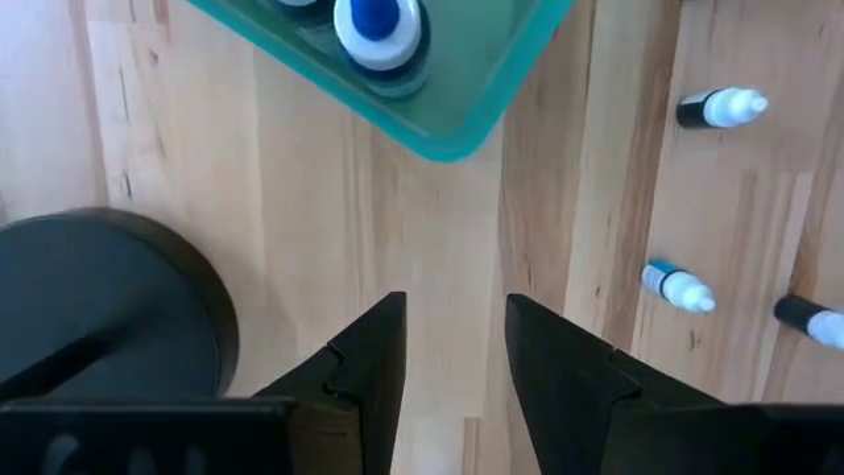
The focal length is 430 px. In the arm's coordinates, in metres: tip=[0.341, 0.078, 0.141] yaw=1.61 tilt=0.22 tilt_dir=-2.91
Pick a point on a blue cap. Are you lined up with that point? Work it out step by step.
Blue cap: pixel (376, 28)
Going straight down, the gripper lands at: (453, 242)
Error right in the image ≈ -0.027 m
Error up in the image ≈ 0.083 m
Image right, in the arm's axes = (cos(yaw), sin(yaw)) = (cos(1.61), sin(1.61)) = (-0.039, 0.999)
Image up, in the arm's axes = (-sin(yaw), cos(yaw)) = (-0.999, -0.039)
Move = error right * image right + error up * image up = -0.027 * (-0.039, 0.999) + 0.083 * (-0.999, -0.039) = (-0.082, -0.030) m
New position = tip + move = (0.341, 0.078) + (-0.082, -0.030) = (0.259, 0.048) m
Distance to move = sqrt((-0.082)^2 + (-0.030)^2) = 0.087 m
Lined up (within 0.02 m)? 0.087 >= 0.02, so no
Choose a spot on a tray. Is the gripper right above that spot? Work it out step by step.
Tray: pixel (442, 126)
Going straight down, the gripper lands at: (453, 242)
Error right in the image ≈ -0.006 m
Error up in the image ≈ 0.065 m
Image right, in the arm's axes = (cos(yaw), sin(yaw)) = (cos(1.61), sin(1.61)) = (-0.039, 0.999)
Image up, in the arm's axes = (-sin(yaw), cos(yaw)) = (-0.999, -0.039)
Move = error right * image right + error up * image up = -0.006 * (-0.039, 0.999) + 0.065 * (-0.999, -0.039) = (-0.065, -0.009) m
New position = tip + move = (0.341, 0.078) + (-0.065, -0.009) = (0.276, 0.069) m
Distance to move = sqrt((-0.065)^2 + (-0.009)^2) = 0.066 m
Lined up (within 0.02 m)? 0.066 >= 0.02, so no
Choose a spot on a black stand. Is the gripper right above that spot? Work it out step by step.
Black stand: pixel (107, 310)
Going straight down, the gripper lands at: (453, 242)
Error right in the image ≈ -0.187 m
Error up in the image ≈ -0.033 m
Image right, in the arm's axes = (cos(yaw), sin(yaw)) = (cos(1.61), sin(1.61)) = (-0.039, 0.999)
Image up, in the arm's axes = (-sin(yaw), cos(yaw)) = (-0.999, -0.039)
Move = error right * image right + error up * image up = -0.187 * (-0.039, 0.999) + (-0.033) * (-0.999, -0.039) = (0.040, -0.186) m
New position = tip + move = (0.341, 0.078) + (0.040, -0.186) = (0.381, -0.108) m
Distance to move = sqrt(0.040^2 + (-0.186)^2) = 0.190 m
Lined up (within 0.02 m)? 0.190 >= 0.02, so no
